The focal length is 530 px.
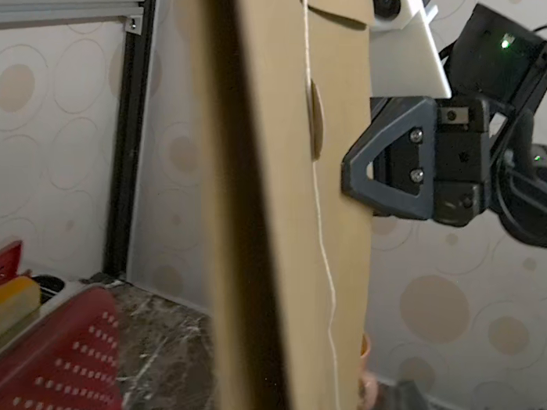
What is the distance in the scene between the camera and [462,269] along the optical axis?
780 mm

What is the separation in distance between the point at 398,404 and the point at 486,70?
0.307 meters

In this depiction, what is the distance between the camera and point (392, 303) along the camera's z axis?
0.838m

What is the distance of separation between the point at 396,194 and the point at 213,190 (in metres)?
0.215

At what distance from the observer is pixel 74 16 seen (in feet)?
2.262

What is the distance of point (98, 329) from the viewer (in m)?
0.583

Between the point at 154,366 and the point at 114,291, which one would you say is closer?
the point at 154,366

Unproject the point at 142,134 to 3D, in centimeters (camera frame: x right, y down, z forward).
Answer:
(-21.6, -11.8, 91.2)

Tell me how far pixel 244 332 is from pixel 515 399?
0.867 metres

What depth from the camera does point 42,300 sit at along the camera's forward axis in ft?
1.807

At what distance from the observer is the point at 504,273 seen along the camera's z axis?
75.9 cm

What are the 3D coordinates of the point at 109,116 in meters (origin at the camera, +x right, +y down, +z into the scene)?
(-0.259, -0.139, 0.873)

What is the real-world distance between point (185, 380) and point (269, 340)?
0.724 metres

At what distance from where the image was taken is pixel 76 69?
77.0 centimetres

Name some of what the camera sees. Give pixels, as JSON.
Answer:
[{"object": "paper", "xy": [280, 212]}]

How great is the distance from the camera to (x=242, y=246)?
71 mm
